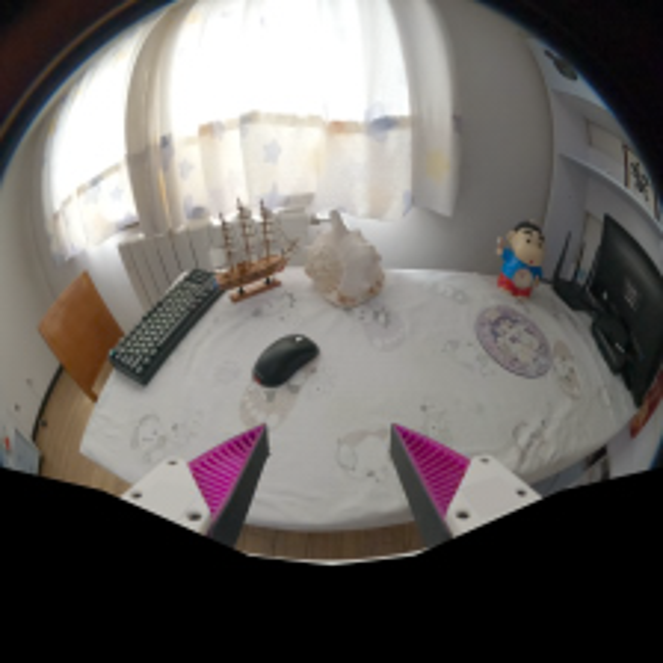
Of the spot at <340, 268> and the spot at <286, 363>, the spot at <286, 363> is lower.
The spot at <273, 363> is 1.0 inches above the table.
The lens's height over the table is 13.8 inches.
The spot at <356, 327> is 0.0 inches above the table.
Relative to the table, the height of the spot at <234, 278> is 2.6 inches.
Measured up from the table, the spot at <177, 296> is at 1.6 inches.
